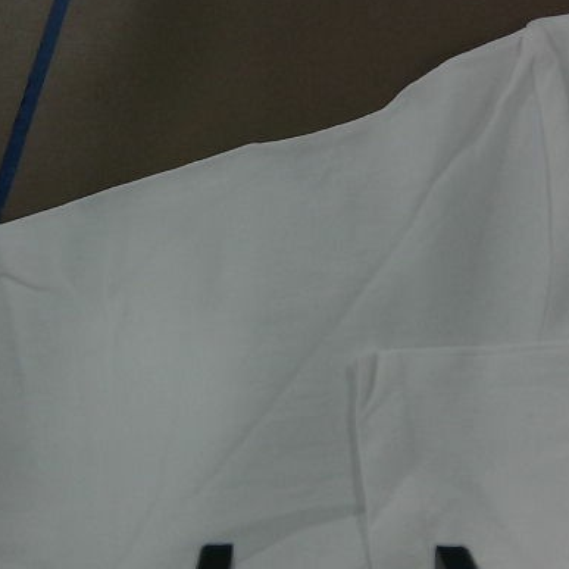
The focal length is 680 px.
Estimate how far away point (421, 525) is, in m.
0.256
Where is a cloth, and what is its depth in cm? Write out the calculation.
Position in the image: (102, 381)
Endpoints: (229, 152), (371, 539)
Apparent span = √((371 - 229)² + (539 - 152)²) = 412 px
Real span ≈ 17.5 cm
Distance from the camera = focal length × real span / apparent span = 680 × 17.5 / 412 = 28.9 cm
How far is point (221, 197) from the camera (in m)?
0.317
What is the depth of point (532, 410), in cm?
25.8
